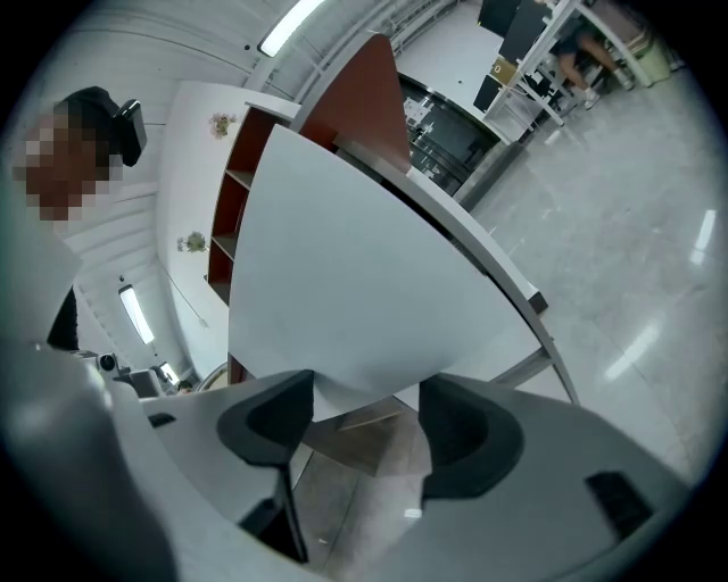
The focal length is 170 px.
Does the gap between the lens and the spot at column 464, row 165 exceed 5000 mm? no
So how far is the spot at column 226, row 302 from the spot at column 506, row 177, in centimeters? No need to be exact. Somewhere around 300 cm.
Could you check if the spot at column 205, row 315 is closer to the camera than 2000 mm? yes
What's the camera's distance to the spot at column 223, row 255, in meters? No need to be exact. 0.70 m.
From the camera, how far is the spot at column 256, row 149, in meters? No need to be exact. About 0.47 m.
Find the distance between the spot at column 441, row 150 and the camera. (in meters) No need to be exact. Roughly 2.13 m from the viewpoint.
